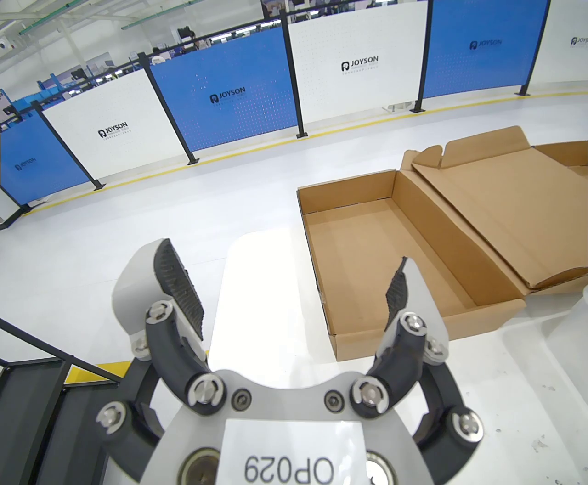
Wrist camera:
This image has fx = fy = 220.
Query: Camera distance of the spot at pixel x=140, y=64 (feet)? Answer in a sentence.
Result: Seen from the camera, the spot at pixel x=140, y=64 lies at a depth of 7.4 feet.
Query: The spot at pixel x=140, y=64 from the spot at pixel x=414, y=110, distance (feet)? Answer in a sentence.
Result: The spot at pixel x=140, y=64 and the spot at pixel x=414, y=110 are 10.6 feet apart.
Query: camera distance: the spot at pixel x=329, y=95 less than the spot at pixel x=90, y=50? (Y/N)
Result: Y
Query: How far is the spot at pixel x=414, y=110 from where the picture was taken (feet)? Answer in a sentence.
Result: The distance between the camera and the spot at pixel x=414, y=110 comes out to 8.6 feet.
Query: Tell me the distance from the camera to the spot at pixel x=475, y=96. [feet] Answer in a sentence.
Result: In camera coordinates, the spot at pixel x=475, y=96 has a depth of 8.4 feet.
